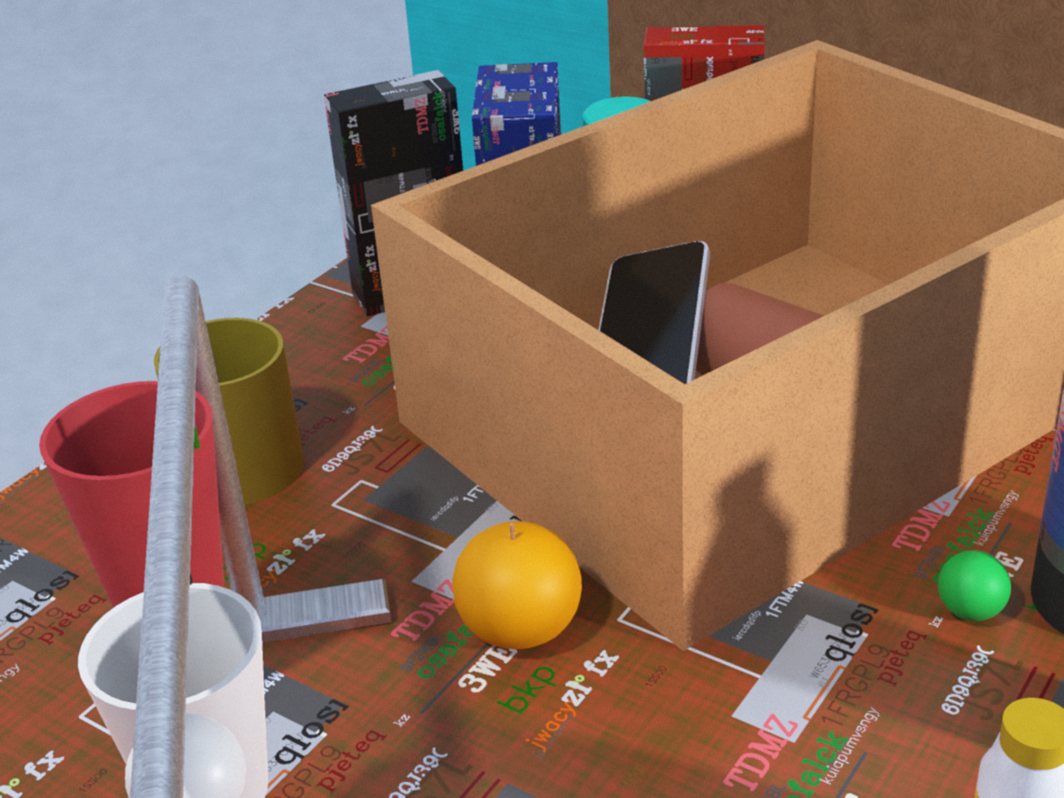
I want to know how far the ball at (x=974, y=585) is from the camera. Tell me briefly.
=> Somewhere near 33.2 inches.
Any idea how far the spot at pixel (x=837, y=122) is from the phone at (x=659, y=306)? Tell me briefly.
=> The distance is about 9.6 inches.
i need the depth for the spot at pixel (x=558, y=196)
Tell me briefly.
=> It's about 41.2 inches away.
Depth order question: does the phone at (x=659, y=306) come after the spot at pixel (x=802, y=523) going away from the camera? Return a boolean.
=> true
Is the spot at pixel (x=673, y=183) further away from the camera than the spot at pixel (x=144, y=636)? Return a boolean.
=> true
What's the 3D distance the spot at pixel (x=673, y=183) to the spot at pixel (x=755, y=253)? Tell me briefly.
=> Looks like 4.9 inches.
